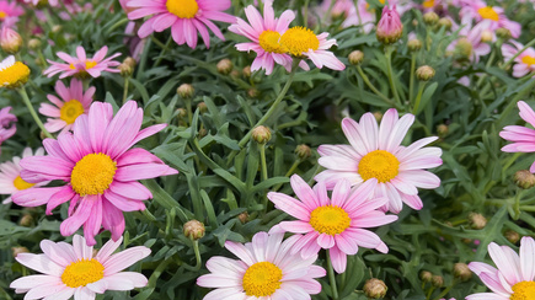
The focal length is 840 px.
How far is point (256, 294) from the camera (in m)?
0.294
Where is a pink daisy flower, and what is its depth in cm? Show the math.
Pixel: (95, 171)
Edge pixels: (47, 212), (165, 124)
Size in the image = sqrt((165 - 47)^2 + (212 - 124)^2) = 147 px
Physical size ≈ 4.9 cm
Distance from the camera = focal length * physical size / size in the image = 840 * 4.9 / 147 = 28.0 cm
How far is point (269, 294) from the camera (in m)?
0.294
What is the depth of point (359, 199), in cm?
29.8
